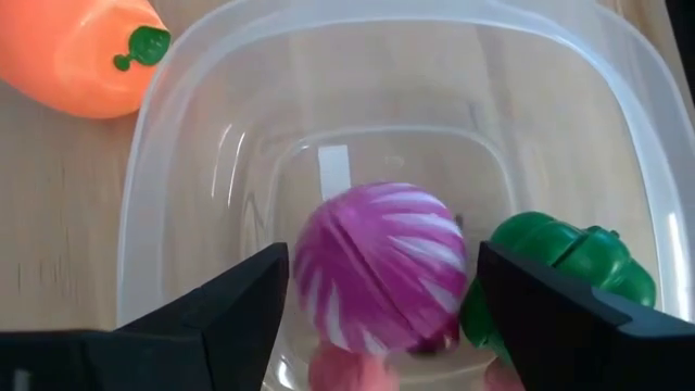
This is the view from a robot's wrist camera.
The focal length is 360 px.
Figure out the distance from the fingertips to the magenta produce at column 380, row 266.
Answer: 3.3 centimetres
